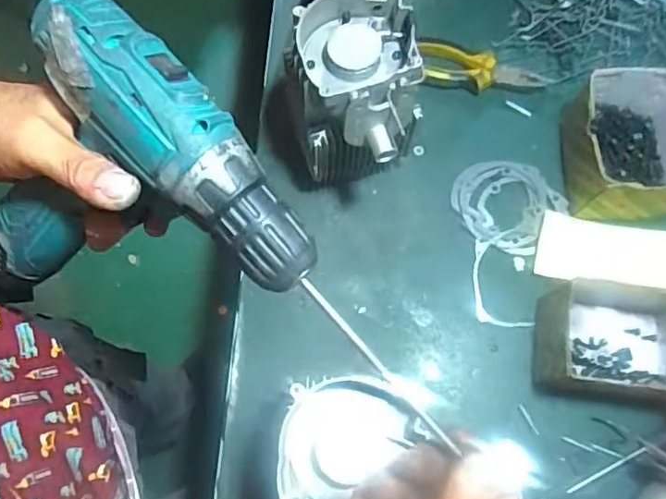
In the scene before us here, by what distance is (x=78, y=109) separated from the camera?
11.86 inches

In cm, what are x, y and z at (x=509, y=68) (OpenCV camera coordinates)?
(22.2, -22.9, 78.0)

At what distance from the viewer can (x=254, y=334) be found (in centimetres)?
70.3

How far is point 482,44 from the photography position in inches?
32.01

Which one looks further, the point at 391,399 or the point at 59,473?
the point at 391,399

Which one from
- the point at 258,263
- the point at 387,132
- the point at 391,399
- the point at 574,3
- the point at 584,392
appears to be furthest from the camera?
the point at 574,3

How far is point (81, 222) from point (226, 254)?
110.1 centimetres

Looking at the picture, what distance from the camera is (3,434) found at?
0.288 meters

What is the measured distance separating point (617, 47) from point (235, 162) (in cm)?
69.7

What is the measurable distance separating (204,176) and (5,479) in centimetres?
17.5

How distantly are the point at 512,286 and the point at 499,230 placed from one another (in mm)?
71

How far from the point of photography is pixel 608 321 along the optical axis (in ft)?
2.262

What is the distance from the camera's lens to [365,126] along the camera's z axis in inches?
22.74

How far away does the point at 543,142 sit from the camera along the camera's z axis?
2.530 feet

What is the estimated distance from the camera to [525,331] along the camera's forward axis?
692 mm

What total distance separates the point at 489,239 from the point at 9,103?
55.1 centimetres

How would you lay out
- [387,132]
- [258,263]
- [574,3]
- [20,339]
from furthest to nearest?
[574,3] → [387,132] → [20,339] → [258,263]

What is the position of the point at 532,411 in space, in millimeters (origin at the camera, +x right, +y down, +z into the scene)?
(220, 181, 672)

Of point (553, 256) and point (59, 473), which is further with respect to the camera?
point (553, 256)

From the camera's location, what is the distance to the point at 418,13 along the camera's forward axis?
815 mm

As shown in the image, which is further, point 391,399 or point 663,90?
point 663,90

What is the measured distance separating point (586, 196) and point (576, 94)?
0.537 ft

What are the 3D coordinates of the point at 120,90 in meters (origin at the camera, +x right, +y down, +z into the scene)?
(-0.102, -0.076, 0.282)
